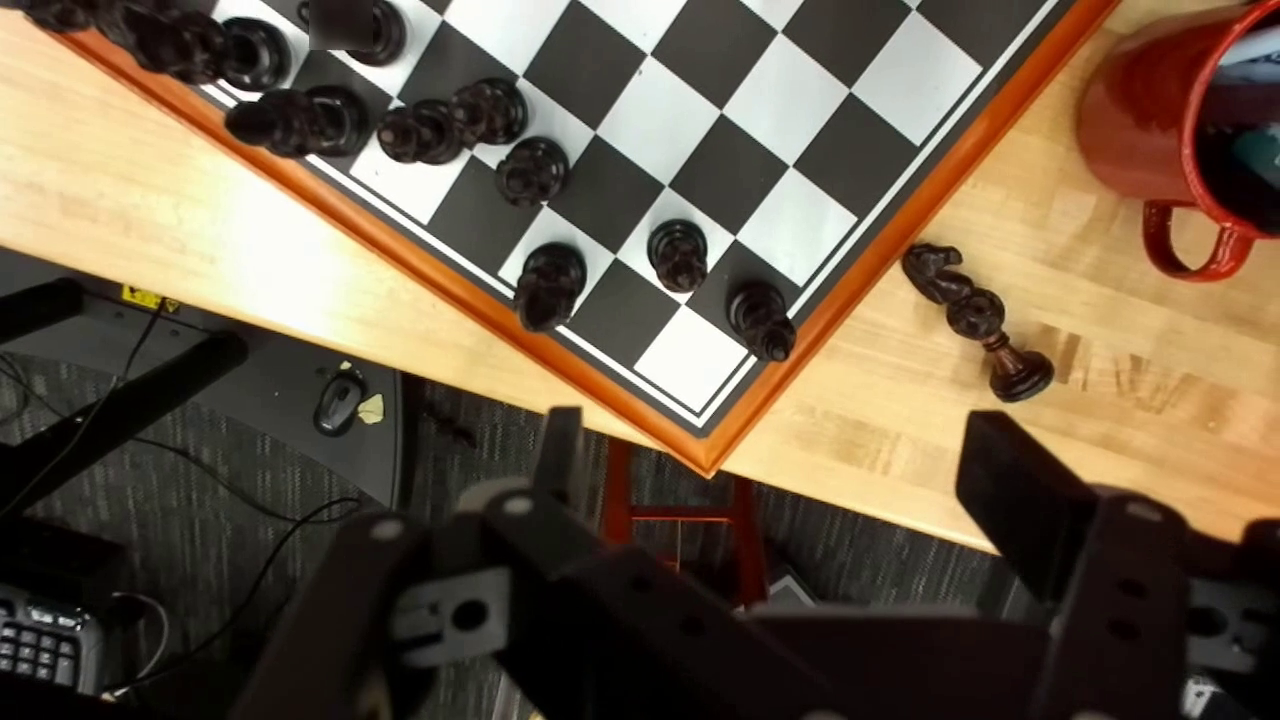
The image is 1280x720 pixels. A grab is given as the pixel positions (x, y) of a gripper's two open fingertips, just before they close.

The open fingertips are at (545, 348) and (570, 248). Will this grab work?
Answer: Yes

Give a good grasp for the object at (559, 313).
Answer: [[536, 335], [555, 255]]

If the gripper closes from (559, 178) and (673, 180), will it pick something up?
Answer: No

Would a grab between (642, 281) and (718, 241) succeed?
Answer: Yes

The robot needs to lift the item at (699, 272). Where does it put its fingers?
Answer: [[661, 215], [694, 300]]

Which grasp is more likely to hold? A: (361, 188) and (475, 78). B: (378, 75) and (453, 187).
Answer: B

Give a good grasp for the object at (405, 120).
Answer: [[405, 77], [428, 186]]

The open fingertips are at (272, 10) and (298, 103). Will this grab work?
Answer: No

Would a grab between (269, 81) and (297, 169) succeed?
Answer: Yes

